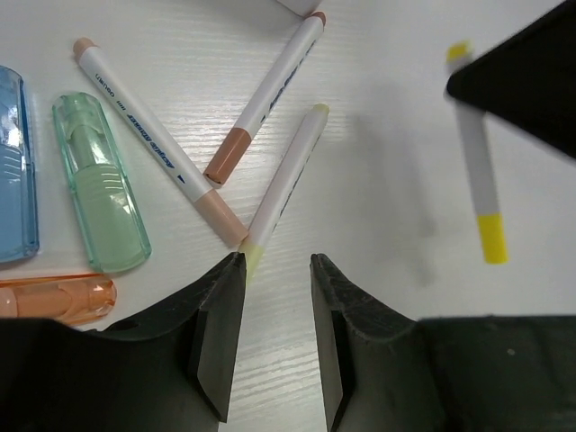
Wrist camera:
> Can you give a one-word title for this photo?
Pens
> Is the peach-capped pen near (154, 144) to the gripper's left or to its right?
Left.
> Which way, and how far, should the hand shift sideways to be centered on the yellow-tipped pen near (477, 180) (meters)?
Right 0.109 m.
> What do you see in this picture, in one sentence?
Several white pens with coloured ends and some translucent coloured objects are on a pale surface, with black gripper fingers in the foreground.
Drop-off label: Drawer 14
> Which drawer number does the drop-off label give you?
Drawer 14
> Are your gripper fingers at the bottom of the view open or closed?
They are open, with a gap between them.
